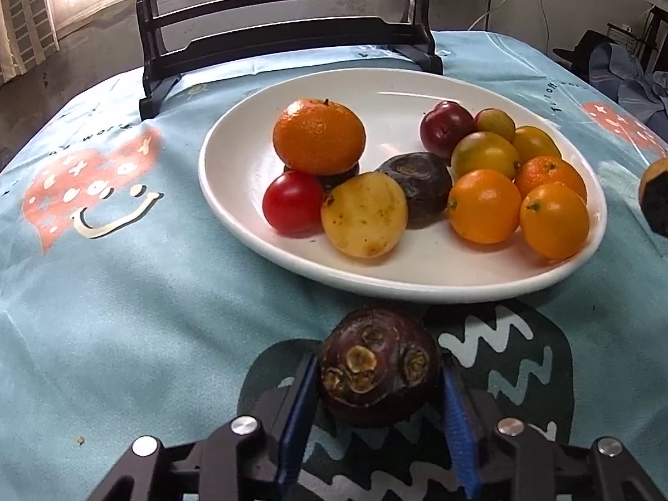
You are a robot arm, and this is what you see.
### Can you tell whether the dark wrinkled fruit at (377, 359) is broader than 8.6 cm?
no

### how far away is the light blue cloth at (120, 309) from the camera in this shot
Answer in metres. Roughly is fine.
0.14 m

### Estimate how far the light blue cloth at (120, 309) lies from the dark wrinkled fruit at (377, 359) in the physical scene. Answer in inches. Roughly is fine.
5 in

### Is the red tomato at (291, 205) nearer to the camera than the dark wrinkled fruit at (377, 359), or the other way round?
the dark wrinkled fruit

